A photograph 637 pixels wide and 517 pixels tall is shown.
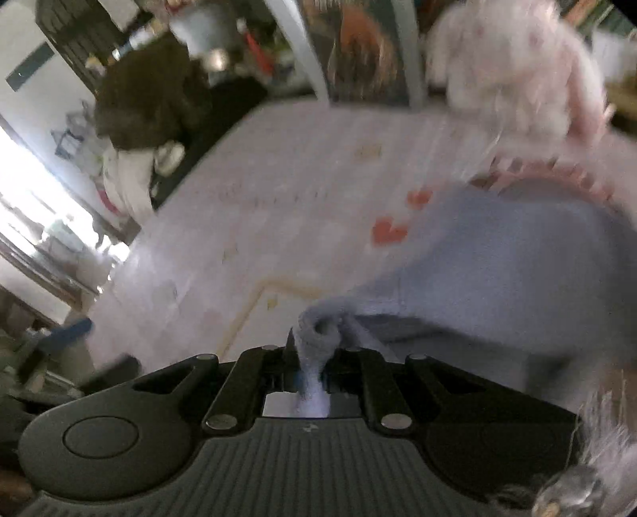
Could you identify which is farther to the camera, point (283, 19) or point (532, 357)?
point (283, 19)

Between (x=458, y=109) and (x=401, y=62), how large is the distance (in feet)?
0.290

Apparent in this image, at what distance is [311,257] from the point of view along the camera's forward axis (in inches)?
11.18

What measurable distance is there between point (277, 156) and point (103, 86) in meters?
0.462

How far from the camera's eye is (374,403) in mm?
62

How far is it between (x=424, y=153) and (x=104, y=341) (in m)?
0.501

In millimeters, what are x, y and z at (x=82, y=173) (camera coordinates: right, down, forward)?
(-1858, -750, 1847)

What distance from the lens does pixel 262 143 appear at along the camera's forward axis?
46.6 cm

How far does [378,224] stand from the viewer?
27.2 cm

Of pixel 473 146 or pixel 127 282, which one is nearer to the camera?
pixel 473 146

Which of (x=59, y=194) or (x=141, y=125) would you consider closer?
(x=141, y=125)

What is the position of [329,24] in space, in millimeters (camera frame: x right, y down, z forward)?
(29, -330, 309)

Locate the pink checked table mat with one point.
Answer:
(287,191)

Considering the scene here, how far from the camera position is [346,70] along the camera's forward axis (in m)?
0.349

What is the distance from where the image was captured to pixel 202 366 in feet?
0.259

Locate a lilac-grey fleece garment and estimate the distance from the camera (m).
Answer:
(517, 254), 0.168 m

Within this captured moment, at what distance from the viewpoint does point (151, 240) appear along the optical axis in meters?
0.450

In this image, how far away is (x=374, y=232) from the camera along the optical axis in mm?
269

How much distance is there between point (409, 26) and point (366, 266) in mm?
303
